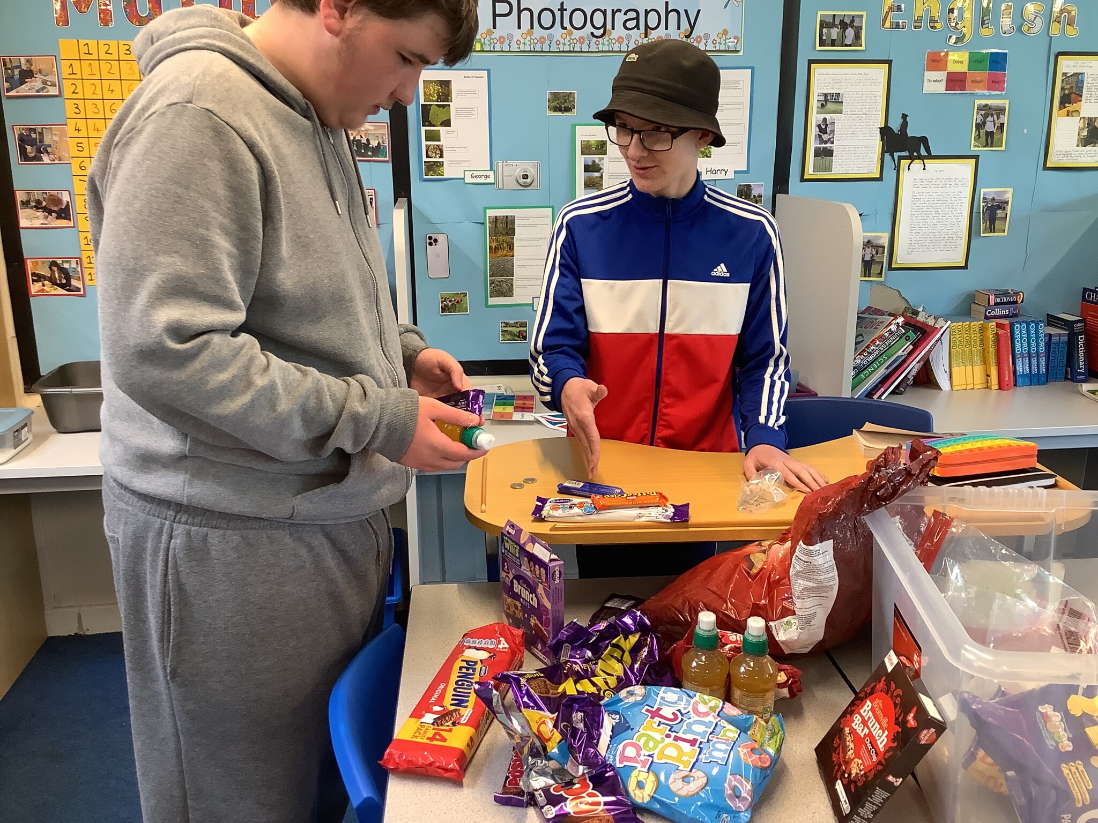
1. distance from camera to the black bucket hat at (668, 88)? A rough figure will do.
It's about 239cm away.
